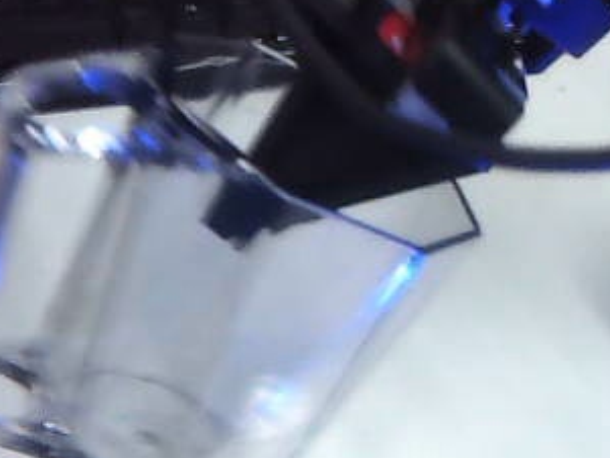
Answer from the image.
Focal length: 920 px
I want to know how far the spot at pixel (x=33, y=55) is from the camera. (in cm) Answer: The distance from the camera to the spot at pixel (x=33, y=55) is 41cm.
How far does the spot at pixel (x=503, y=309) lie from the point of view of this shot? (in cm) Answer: The spot at pixel (x=503, y=309) lies at roughly 38cm from the camera.
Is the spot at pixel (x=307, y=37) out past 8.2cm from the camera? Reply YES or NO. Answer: YES
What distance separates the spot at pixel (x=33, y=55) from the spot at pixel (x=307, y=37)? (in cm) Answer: The vector from the spot at pixel (x=33, y=55) to the spot at pixel (x=307, y=37) has a length of 25cm.
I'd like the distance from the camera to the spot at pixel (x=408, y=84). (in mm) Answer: From the lens, the spot at pixel (x=408, y=84) is about 186mm away.
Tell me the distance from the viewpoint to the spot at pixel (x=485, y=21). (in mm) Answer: The spot at pixel (x=485, y=21) lies at roughly 190mm from the camera.
